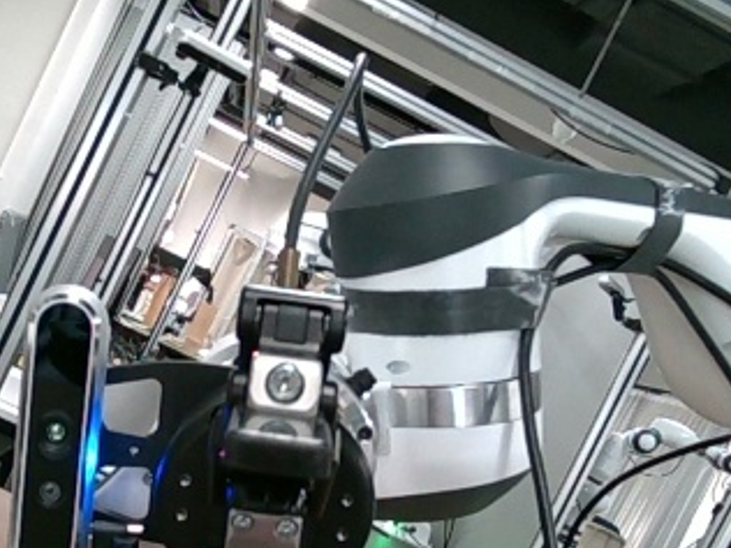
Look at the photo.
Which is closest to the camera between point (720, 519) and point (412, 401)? That's point (412, 401).
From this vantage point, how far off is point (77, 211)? Around 129.6cm.
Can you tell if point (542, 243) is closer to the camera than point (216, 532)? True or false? False.
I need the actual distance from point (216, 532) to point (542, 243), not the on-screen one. My estimate is 22.7cm.
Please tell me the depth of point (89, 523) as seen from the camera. Its depth is about 29.8cm.
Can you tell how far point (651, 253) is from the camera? Looks like 47.7cm.
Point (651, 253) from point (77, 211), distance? Looks like 99.8cm.
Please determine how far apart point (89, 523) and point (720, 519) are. Approximately 124.4cm.
